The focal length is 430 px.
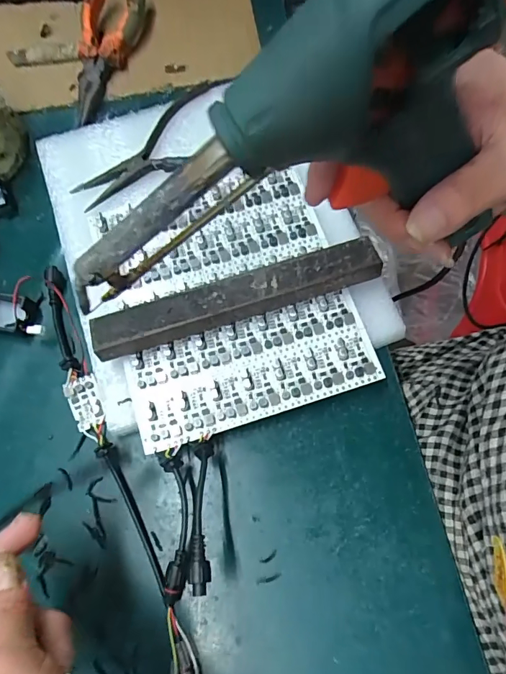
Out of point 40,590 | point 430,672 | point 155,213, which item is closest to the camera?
point 155,213

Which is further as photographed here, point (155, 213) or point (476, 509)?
point (476, 509)

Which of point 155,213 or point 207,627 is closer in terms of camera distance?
point 155,213

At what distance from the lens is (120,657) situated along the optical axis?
247 mm

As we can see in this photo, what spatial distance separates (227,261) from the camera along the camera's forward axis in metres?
0.346

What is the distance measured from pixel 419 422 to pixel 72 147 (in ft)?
1.210

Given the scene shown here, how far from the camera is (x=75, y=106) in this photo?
0.435 meters

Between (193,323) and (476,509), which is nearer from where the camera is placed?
(476,509)

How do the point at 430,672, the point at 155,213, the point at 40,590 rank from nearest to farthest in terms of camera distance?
the point at 155,213 < the point at 430,672 < the point at 40,590

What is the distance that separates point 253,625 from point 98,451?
6.16 inches

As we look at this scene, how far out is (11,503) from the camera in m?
0.297

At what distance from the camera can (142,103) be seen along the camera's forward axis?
0.438 meters

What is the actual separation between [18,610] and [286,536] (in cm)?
15.9

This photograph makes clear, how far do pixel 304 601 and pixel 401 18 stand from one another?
28.3 centimetres

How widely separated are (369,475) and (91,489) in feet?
0.644

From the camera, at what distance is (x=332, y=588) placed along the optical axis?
0.252 meters

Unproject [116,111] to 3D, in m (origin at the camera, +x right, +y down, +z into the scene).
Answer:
(-0.124, -0.202, 0.446)

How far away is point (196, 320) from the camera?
0.303m

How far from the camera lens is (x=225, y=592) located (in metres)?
0.259

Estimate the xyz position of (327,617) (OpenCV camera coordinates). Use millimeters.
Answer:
(47, 179, 245)

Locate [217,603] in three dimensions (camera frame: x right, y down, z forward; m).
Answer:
(-0.023, 0.174, 0.256)

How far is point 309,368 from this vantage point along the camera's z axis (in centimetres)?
30.4

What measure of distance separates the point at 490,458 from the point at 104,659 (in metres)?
0.264
